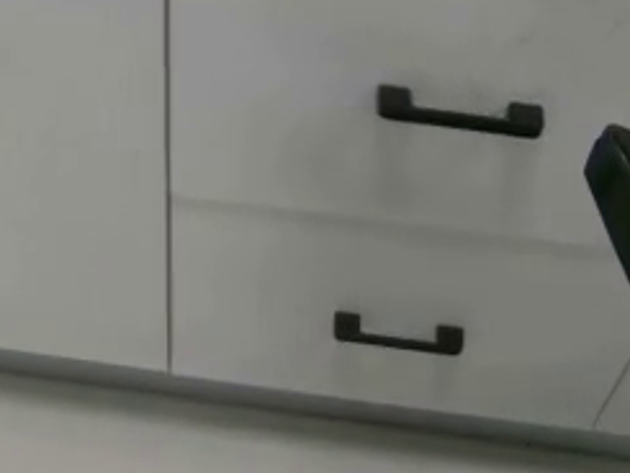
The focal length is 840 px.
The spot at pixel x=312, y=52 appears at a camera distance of 525 mm.
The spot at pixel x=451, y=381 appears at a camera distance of 728 mm.
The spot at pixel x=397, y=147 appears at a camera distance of 569 mm.
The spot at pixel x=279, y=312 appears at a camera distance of 681 mm.
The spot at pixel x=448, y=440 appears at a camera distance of 848 mm.
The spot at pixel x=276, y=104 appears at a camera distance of 550 mm.
